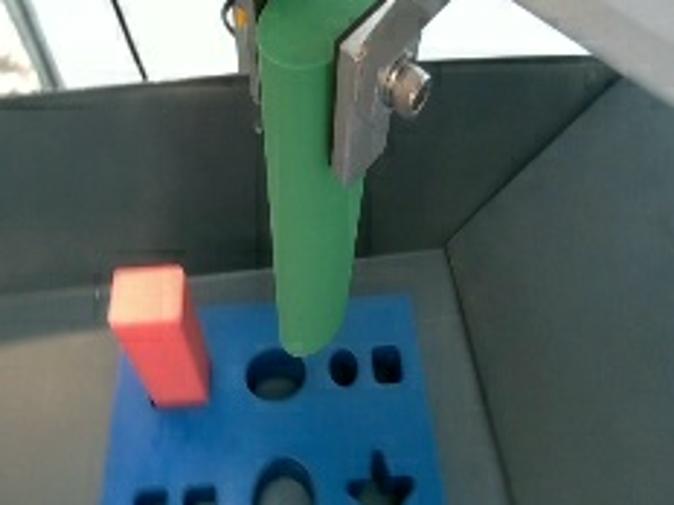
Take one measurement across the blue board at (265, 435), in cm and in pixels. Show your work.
Actual size ≈ 22.7 cm
Edges: (111, 435), (431, 435)
Size in the image = 431 - 111 = 320 px
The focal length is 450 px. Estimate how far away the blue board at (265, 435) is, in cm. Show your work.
Depth = focal length × actual size / size in the image = 450 × 22.7 / 320 = 31.9 cm
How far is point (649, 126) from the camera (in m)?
0.34
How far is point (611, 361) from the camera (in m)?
0.32
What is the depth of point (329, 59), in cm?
11.8
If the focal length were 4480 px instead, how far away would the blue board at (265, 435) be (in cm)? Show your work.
Depth = focal length × actual size / size in the image = 4480 × 22.7 / 320 = 317.8 cm
